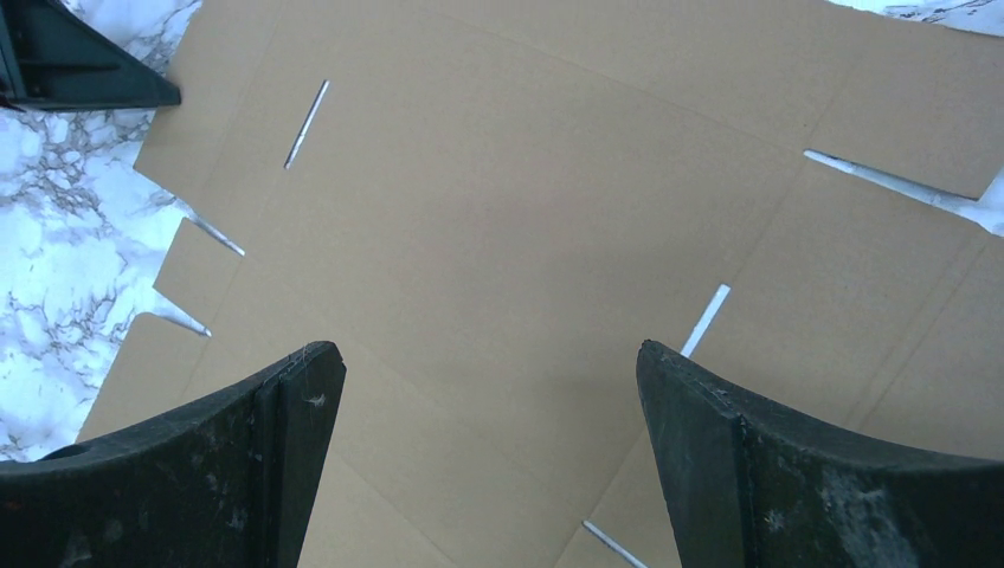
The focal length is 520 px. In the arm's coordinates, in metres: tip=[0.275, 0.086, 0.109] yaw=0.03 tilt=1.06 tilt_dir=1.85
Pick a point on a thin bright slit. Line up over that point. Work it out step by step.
Thin bright slit: at (297, 142)
Where the gripper would land: (578, 353)
Error right in the image ≈ -0.173 m
Error up in the image ≈ 0.130 m
Image right, in the arm's axes = (cos(yaw), sin(yaw)) = (cos(0.03), sin(0.03)) = (1.000, 0.030)
Image up, in the arm's axes = (-sin(yaw), cos(yaw)) = (-0.030, 1.000)
Move = error right · image right + error up · image up = -0.173 · (1.000, 0.030) + 0.130 · (-0.030, 1.000) = (-0.177, 0.125) m
Goal = tip + move = (0.275, 0.086) + (-0.177, 0.125) = (0.098, 0.211) m
Distance to move = √((-0.177)² + 0.125²) = 0.217 m
Already lined up (within 0.02 m)? 0.217 ≥ 0.02, so no
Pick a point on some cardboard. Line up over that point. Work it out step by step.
Cardboard: at (548, 174)
Where the gripper would land: (578, 353)
Error right in the image ≈ -0.012 m
Error up in the image ≈ 0.086 m
Image right, in the arm's axes = (cos(yaw), sin(yaw)) = (cos(0.03), sin(0.03)) = (1.000, 0.030)
Image up, in the arm's axes = (-sin(yaw), cos(yaw)) = (-0.030, 1.000)
Move = error right · image right + error up · image up = -0.012 · (1.000, 0.030) + 0.086 · (-0.030, 1.000) = (-0.015, 0.086) m
Goal = tip + move = (0.275, 0.086) + (-0.015, 0.086) = (0.260, 0.172) m
Distance to move = √((-0.015)² + 0.086²) = 0.087 m
Already lined up (within 0.02 m)? 0.087 ≥ 0.02, so no
